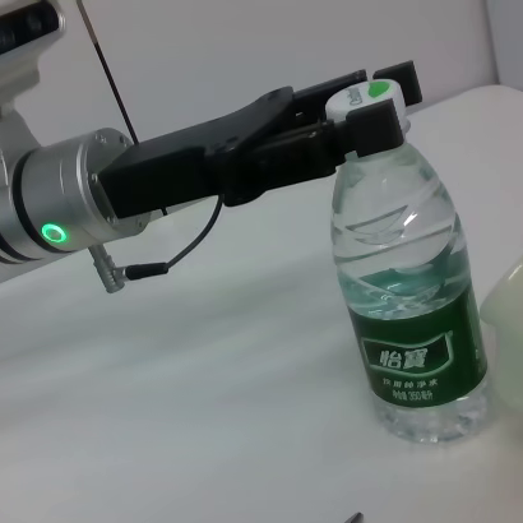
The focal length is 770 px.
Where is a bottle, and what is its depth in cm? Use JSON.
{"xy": [399, 243], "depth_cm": 33.6}
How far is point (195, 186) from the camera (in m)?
0.364
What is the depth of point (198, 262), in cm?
65.3
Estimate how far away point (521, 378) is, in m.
0.344
